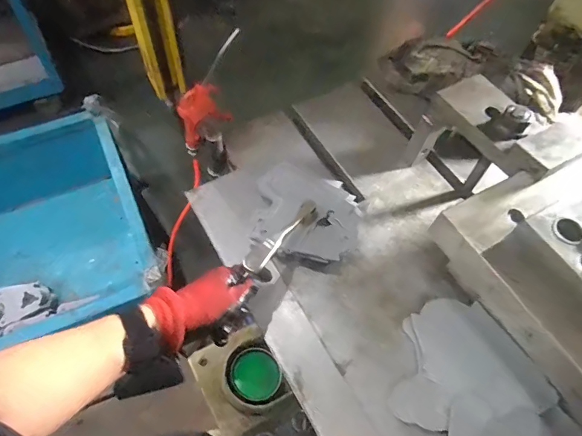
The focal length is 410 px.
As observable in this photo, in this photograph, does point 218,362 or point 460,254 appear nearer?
point 460,254

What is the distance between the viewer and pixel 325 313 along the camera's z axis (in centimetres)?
56.6

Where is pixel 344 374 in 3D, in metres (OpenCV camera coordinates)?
(0.066, 0.197, 0.528)

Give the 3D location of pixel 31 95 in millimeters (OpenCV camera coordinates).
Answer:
(-1235, -582, 1887)

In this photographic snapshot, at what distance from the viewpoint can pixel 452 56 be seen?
0.781 metres

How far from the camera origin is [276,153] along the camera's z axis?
0.671 m

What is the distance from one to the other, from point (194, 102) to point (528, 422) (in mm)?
616

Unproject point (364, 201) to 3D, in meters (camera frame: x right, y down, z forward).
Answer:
(0.116, -0.026, 0.666)

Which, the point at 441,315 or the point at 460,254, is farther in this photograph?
the point at 441,315

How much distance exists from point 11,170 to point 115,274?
1.875 feet

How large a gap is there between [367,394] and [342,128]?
0.440m

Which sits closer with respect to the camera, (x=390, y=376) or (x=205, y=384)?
(x=390, y=376)

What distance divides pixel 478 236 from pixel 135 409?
1.203 meters

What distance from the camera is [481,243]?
1.571 feet

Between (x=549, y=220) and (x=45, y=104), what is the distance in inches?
85.20

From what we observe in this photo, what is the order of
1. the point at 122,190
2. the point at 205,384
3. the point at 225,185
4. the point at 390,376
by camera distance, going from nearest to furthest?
the point at 390,376
the point at 205,384
the point at 225,185
the point at 122,190

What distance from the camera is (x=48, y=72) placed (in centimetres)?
190.7

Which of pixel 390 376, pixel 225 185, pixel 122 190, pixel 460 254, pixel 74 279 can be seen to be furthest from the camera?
pixel 74 279

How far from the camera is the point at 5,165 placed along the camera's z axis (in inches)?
55.57

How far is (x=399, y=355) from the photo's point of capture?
21.29 inches

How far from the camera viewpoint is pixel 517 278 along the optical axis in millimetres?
456

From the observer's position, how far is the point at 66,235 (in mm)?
1506

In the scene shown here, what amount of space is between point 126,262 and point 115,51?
50.42 inches
